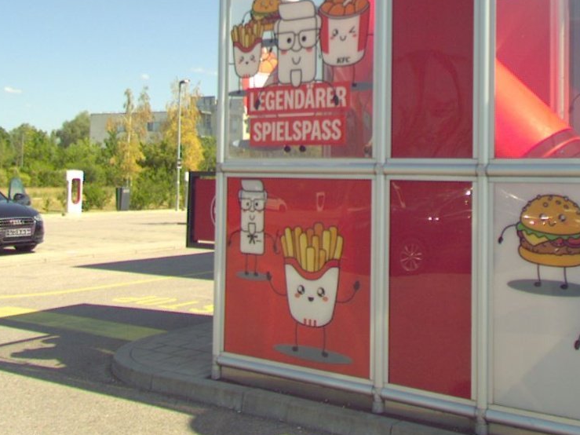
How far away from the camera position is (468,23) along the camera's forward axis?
3996 millimetres

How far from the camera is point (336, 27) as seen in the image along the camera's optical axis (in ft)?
14.8

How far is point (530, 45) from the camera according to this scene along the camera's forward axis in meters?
3.84

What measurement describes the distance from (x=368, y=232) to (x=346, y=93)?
2.58 feet

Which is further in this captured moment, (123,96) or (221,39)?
(123,96)

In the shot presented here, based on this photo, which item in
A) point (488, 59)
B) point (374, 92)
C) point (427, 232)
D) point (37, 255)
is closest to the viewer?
point (488, 59)

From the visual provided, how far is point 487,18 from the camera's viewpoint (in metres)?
3.87

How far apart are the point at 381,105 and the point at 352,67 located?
0.61m

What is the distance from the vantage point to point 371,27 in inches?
172

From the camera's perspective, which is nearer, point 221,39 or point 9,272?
point 221,39

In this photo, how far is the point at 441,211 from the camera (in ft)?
13.6

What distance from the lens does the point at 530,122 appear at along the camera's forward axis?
4114mm

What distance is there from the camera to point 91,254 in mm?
14205

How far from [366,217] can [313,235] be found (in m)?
0.36

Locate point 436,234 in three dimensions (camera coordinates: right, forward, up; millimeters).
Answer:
(780, 4168, -85)

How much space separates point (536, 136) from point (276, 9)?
5.71 ft

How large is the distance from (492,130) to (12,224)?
11.8 m

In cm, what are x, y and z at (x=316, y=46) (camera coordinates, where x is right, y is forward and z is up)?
(16, 460, 99)

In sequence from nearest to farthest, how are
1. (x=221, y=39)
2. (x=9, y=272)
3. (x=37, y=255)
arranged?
(x=221, y=39), (x=9, y=272), (x=37, y=255)

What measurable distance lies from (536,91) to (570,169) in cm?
43

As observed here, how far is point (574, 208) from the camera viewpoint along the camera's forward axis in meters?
3.72

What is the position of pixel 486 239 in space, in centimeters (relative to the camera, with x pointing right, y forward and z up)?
(98, 391, -11)

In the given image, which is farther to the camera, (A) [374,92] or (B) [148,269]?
(B) [148,269]
